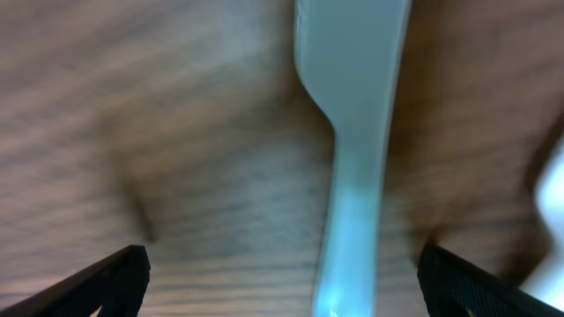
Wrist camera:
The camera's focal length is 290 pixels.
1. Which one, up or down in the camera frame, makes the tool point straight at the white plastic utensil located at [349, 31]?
Up
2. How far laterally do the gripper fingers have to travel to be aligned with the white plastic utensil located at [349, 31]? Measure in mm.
Right 16 millimeters
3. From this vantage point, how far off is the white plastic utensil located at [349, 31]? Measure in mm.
64 millimeters
